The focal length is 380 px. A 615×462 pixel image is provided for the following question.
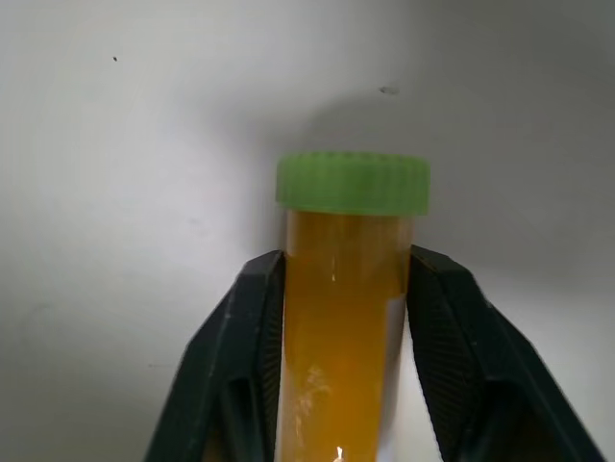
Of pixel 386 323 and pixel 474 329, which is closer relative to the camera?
pixel 474 329

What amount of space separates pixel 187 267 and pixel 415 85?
0.082 m

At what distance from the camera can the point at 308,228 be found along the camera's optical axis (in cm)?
8.2

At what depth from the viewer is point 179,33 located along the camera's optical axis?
0.103 metres

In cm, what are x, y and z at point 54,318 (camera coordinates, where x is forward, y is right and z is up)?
(11.4, -7.5, -2.8)

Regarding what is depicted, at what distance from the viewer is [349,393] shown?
86 mm

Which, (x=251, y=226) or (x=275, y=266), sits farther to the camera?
(x=251, y=226)

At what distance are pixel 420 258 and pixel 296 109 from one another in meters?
0.052

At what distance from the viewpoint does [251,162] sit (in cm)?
10.6

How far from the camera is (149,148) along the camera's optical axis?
0.352ft

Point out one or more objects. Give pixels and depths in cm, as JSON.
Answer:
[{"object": "yellow tube", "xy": [341, 337], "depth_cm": 8.3}]

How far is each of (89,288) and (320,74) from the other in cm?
9.2

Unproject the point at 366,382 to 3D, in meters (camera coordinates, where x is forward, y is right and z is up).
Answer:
(0.086, 0.015, -0.035)

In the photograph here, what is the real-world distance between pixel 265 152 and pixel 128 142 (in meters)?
0.039

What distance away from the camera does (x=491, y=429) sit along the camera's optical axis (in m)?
0.060

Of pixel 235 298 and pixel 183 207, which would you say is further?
pixel 183 207

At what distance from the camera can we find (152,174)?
10.8cm

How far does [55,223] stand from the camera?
0.111 m
